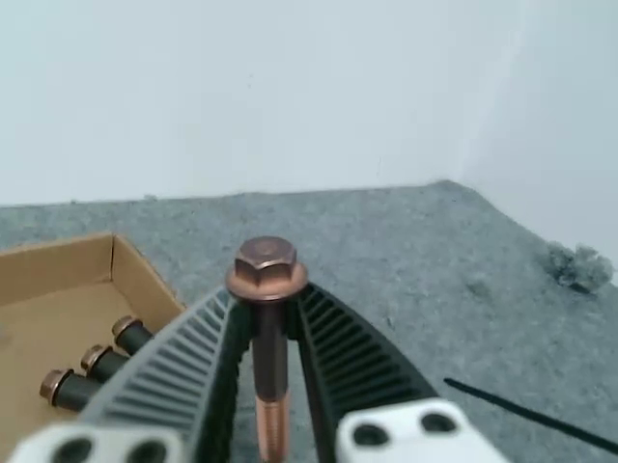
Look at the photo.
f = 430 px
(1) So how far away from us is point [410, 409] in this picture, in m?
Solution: 0.076 meters
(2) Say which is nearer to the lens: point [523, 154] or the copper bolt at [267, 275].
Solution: the copper bolt at [267, 275]
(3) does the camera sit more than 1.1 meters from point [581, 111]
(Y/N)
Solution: N
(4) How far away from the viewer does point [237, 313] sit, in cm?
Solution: 10.9 centimeters
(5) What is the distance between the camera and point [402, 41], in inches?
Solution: 19.3 inches
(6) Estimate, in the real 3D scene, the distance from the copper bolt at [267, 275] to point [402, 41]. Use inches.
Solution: 18.0 inches
